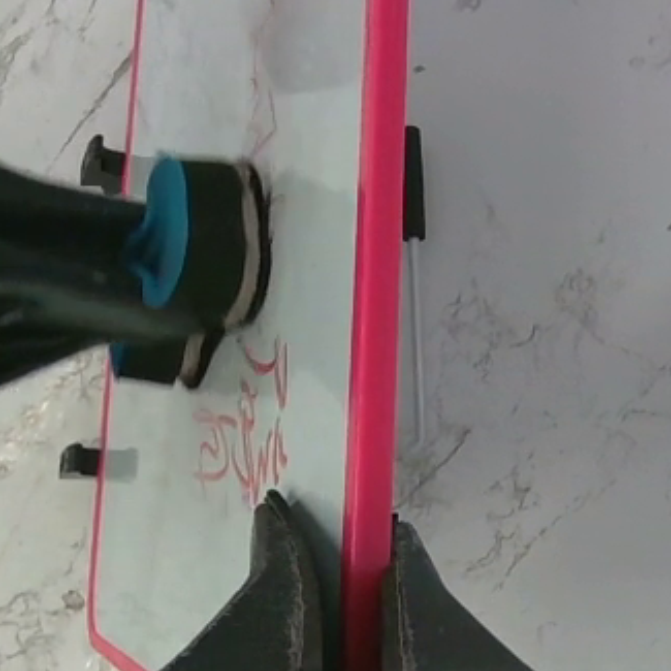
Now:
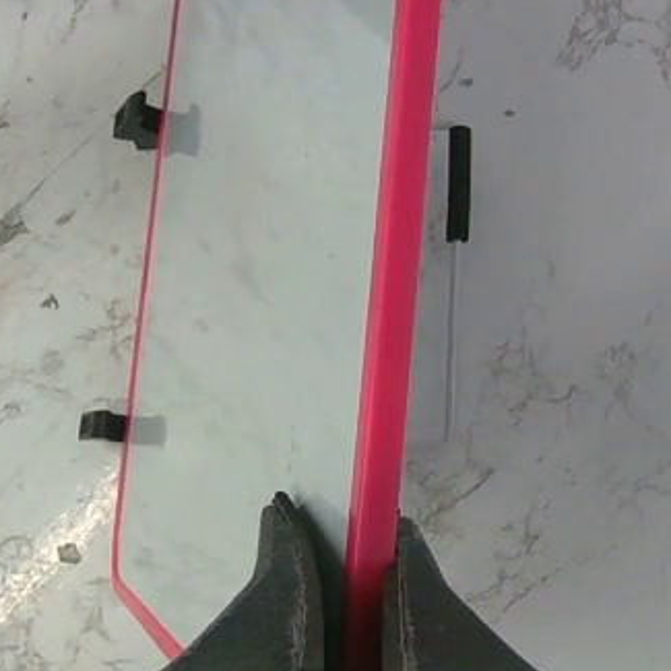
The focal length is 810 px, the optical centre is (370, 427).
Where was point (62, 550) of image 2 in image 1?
[67, 597]
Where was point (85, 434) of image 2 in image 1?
[63, 471]
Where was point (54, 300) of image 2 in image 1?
hidden
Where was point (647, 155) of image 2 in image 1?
[566, 74]
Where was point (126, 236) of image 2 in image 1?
hidden
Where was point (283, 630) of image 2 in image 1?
on the gripper
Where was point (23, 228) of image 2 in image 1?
out of view
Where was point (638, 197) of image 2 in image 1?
[566, 117]
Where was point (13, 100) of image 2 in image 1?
out of view
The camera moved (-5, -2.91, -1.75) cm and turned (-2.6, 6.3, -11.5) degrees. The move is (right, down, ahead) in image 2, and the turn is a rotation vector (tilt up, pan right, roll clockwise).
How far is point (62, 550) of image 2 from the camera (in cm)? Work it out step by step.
In image 1: (67, 597)
Lens distortion: small
With the camera's turn undone = (67, 597) rotated by (2.6, -6.3, 11.5) degrees = (-62, 491)
Shift in x = -62 − 62 = -124 px
Pixels from centre = -62 − 370 = -432 px
Depth = (focal length × move right − pixels from centre × move ahead) / shift = (810 × (-5) − (-432) × (-1.75)) / (-124) = (-4050 − 756) / (-124) = -4806 / (-124) = 38.8 cm
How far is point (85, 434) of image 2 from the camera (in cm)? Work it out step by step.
In image 1: (63, 471)
Lens distortion: small
With the camera's turn undone = (63, 471) rotated by (2.6, -6.3, 11.5) degrees = (-42, 361)
Shift in x = -42 − 85 = -127 px
Pixels from centre = -42 − 370 = -412 px
Depth = (focal length × move right − pixels from centre × move ahead) / shift = (810 × (-5) − (-412) × (-1.75)) / (-127) = (-4050 − 721) / (-127) = -4771 / (-127) = 37.6 cm
